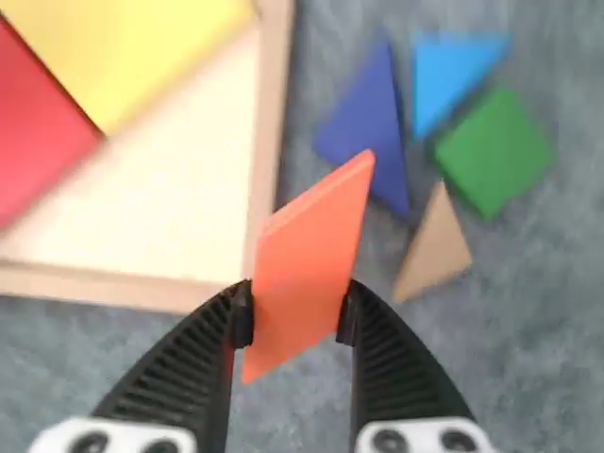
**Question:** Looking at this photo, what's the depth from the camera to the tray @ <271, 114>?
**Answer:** ~156 mm

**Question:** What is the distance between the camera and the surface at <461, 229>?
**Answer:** ~175 mm

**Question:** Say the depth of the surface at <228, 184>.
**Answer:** ~165 mm

